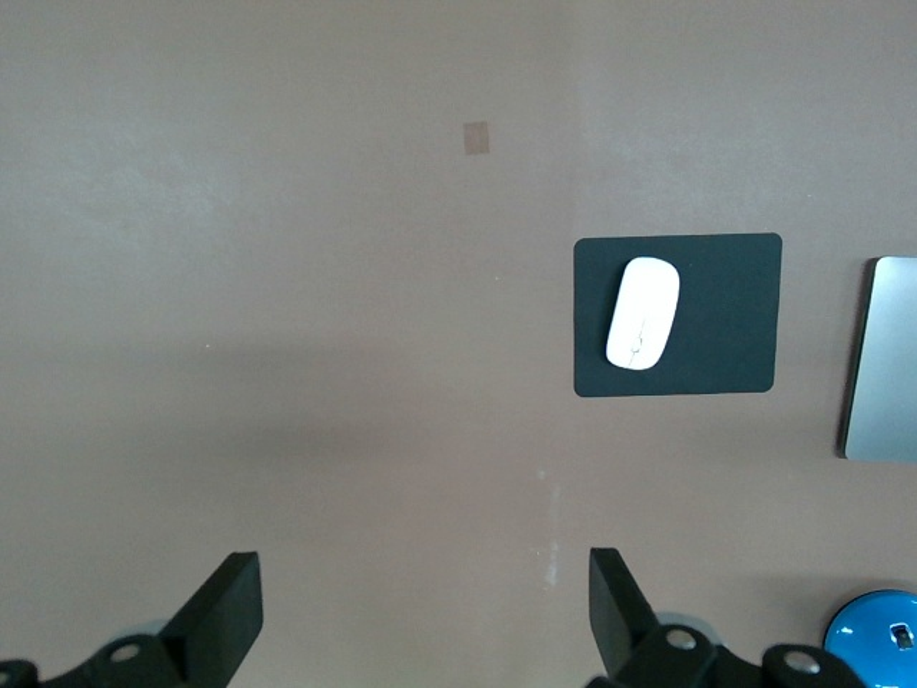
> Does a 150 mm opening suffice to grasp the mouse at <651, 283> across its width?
yes
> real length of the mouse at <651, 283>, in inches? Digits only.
4.4
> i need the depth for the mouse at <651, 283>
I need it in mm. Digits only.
548
